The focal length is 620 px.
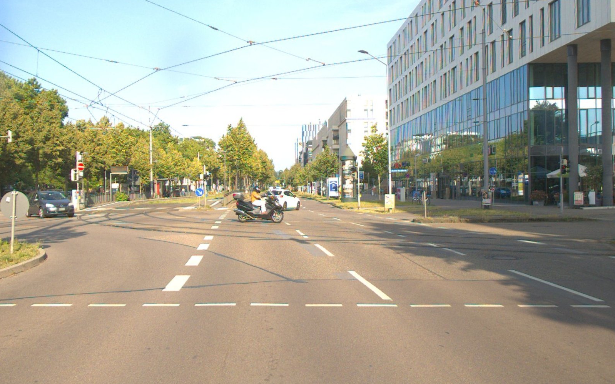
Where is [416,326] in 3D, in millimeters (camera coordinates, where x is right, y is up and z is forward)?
(1204, -1422, 6944)

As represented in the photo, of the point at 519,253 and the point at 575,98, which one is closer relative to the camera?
the point at 519,253

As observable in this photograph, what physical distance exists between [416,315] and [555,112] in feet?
153

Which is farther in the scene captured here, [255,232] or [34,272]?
[255,232]

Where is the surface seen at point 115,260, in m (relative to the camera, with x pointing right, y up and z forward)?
(-3.97, -1.35, 12.75)

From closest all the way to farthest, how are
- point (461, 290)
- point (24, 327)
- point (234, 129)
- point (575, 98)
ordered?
point (24, 327) → point (461, 290) → point (575, 98) → point (234, 129)

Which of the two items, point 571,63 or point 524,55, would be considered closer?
point 571,63

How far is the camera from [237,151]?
66.3 m

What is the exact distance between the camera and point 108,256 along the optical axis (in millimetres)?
13570

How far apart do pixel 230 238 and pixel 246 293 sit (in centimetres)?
959

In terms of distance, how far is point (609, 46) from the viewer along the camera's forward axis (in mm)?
41618

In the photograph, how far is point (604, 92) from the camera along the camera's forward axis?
137 feet

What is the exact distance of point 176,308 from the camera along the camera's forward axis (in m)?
7.81

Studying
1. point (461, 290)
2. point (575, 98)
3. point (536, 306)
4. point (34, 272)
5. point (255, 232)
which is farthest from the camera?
point (575, 98)

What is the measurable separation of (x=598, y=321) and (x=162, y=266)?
302 inches

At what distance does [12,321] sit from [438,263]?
26.1ft

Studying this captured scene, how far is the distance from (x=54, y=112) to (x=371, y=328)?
75847mm

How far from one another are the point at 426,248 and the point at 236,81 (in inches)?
536

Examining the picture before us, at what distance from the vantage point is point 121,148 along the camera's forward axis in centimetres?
6393

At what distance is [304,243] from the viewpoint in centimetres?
1628

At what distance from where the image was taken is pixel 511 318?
7392 mm

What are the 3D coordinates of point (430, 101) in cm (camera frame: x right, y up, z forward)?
(1571, 1106, 8005)

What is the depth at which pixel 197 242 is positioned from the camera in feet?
55.6
